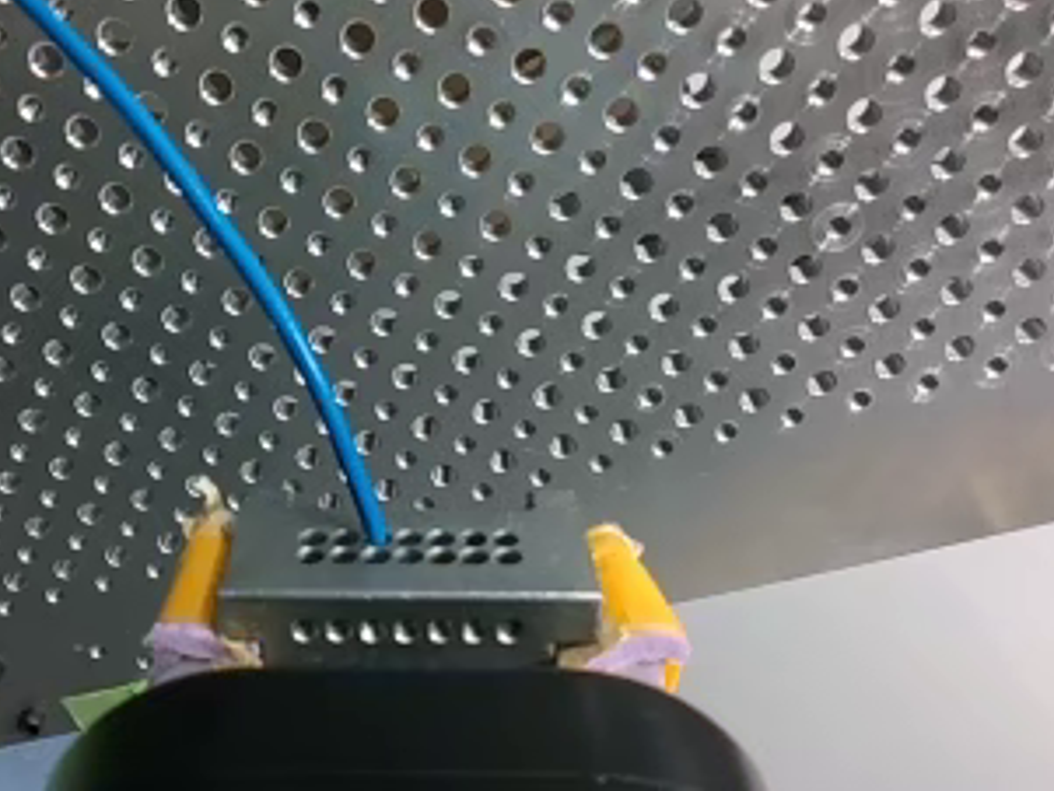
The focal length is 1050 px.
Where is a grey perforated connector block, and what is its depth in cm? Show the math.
Location: (470, 596)
Edges: (225, 581), (593, 581)
Size in the image = 593 - 225 = 368 px
True size: about 3.9 cm
Distance from the camera = focal length * true size / size in the image = 1050 * 3.9 / 368 = 11.1 cm
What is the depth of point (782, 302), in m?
0.312
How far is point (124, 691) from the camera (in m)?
0.408
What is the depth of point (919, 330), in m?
0.315
